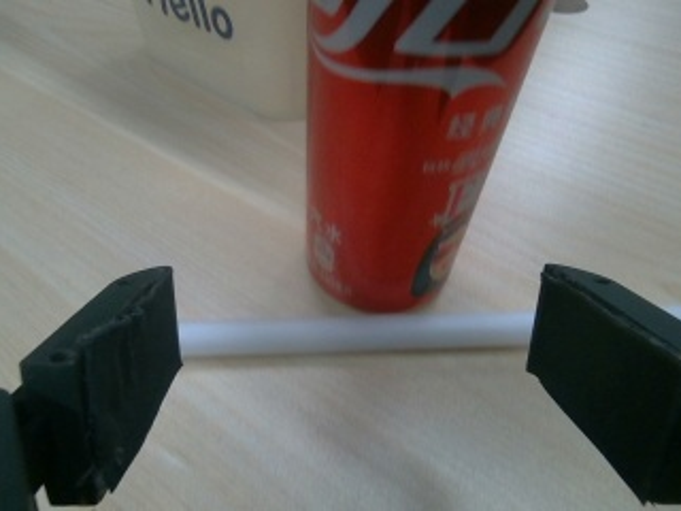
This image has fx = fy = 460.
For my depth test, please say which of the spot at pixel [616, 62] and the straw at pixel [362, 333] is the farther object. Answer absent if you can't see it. The spot at pixel [616, 62]
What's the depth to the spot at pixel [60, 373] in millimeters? 59 mm
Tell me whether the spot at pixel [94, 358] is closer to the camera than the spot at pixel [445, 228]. Yes
